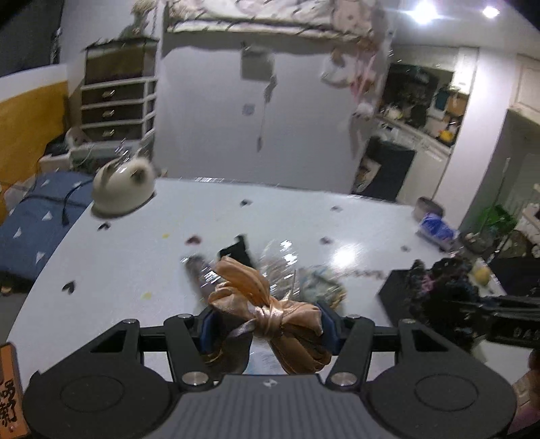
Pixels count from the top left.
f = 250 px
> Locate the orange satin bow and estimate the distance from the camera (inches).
[270, 304], 5.1 inches
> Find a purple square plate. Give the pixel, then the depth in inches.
I'd need a view that shows the purple square plate, and this one doesn't.
